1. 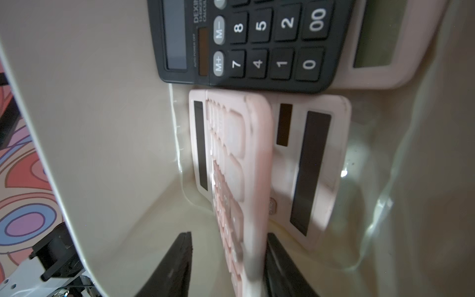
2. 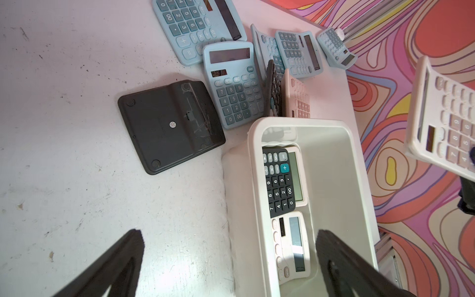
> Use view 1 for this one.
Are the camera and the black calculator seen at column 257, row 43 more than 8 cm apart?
Yes.
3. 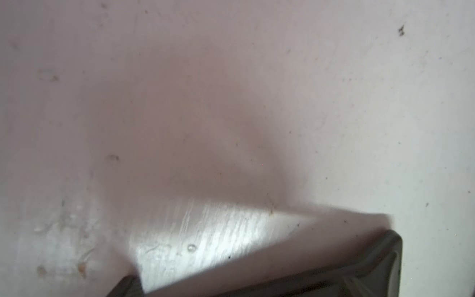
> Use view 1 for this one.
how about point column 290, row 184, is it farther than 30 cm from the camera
No.
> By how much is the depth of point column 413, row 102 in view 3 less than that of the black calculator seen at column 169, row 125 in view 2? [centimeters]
14.9 cm.
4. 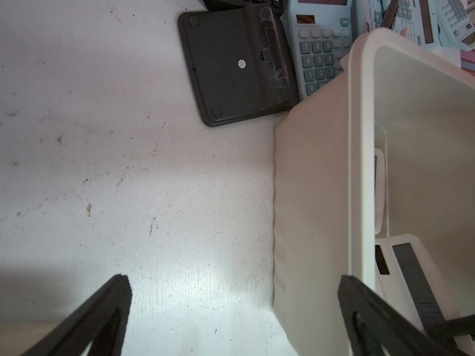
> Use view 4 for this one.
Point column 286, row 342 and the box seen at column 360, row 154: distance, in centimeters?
~26.0 cm.
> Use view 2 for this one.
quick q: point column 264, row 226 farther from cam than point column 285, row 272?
No.
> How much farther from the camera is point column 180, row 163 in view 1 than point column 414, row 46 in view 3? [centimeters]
9.4 cm.
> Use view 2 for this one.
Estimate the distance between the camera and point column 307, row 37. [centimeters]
~47.1 cm.
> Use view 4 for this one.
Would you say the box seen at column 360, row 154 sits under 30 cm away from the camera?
Yes.
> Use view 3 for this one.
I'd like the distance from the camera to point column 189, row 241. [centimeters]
~10.2 cm.
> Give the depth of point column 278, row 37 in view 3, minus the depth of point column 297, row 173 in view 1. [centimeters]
-4.2 cm.
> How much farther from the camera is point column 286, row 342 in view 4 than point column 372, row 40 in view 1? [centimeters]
17.8 cm.
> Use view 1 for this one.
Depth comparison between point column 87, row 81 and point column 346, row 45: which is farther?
Point column 87, row 81.
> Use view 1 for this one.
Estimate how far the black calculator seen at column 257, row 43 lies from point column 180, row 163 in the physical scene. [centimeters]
~14.0 cm.
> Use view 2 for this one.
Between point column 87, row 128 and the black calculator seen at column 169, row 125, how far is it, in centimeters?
~10.4 cm.
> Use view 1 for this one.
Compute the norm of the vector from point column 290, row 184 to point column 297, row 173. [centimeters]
~1.2 cm.
